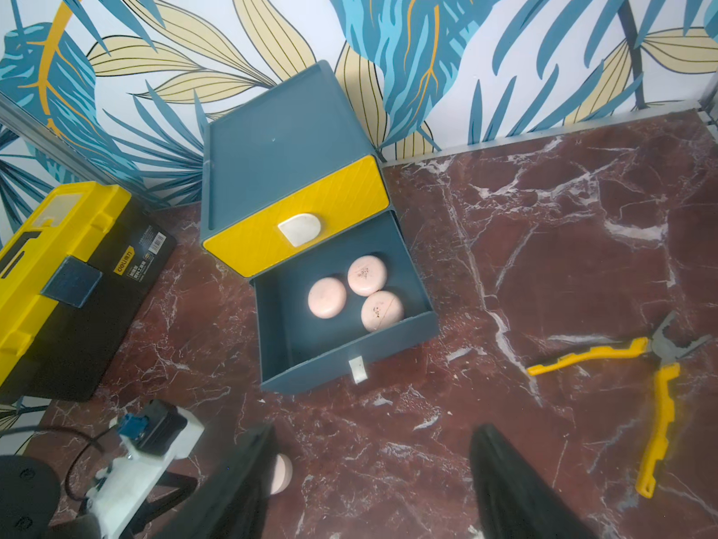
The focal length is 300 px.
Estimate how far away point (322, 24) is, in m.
0.444
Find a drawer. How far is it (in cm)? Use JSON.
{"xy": [346, 197], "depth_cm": 30.5}
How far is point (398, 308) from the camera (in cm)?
33.6
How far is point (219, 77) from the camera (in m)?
0.518
